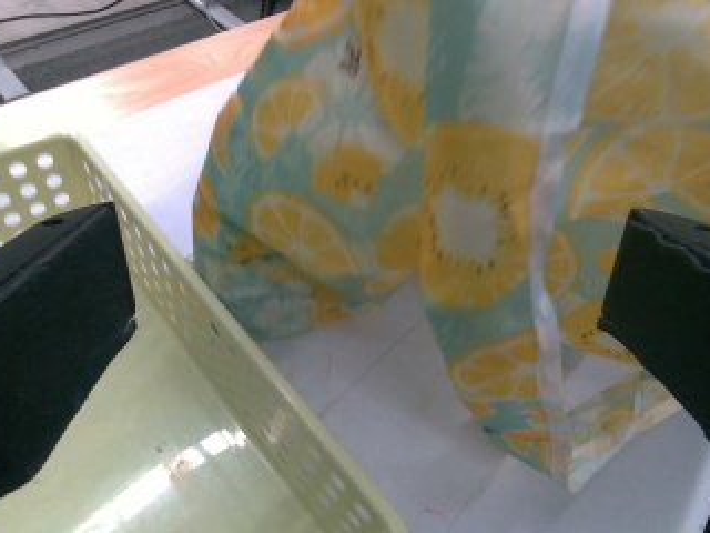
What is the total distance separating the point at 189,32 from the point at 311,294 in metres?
1.698

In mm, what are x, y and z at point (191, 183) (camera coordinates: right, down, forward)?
(-129, -66, 375)

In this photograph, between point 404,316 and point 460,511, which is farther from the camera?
point 404,316

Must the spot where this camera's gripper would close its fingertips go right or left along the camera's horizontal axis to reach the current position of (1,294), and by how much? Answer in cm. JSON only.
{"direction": "left", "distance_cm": 4.3}

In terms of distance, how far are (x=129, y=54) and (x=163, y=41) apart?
0.439 ft

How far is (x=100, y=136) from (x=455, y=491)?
37.3 cm

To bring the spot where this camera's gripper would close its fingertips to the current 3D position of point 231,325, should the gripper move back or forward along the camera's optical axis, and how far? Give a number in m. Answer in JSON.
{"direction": "forward", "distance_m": 0.109}

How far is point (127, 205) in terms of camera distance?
248mm

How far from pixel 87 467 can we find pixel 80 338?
0.217 m

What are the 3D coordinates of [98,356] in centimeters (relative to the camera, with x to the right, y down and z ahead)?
(-4.2, 1.5, 7.7)

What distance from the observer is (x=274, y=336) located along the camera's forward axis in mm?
303

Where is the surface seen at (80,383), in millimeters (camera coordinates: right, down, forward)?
(-43, 18, 73)

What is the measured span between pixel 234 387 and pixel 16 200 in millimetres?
174

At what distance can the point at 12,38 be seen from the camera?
145.9 cm

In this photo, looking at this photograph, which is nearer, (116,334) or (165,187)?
(116,334)

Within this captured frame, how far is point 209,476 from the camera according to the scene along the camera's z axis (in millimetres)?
251

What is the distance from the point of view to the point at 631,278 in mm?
83

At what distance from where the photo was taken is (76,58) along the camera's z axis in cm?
145.8

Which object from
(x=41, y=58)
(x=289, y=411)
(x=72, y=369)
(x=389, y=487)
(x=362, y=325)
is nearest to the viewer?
(x=72, y=369)

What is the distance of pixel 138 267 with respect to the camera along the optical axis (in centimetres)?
28.9

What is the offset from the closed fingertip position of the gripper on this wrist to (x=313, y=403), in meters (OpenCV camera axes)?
(-0.025, 0.087, 0.181)

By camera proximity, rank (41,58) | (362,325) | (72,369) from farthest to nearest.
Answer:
(41,58)
(362,325)
(72,369)

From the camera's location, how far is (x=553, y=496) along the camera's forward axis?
284mm

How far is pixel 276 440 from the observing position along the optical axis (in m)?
0.237

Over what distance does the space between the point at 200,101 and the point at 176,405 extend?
11.38 inches

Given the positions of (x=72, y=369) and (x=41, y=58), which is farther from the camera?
(x=41, y=58)

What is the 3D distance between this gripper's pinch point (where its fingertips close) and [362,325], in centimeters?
22.4
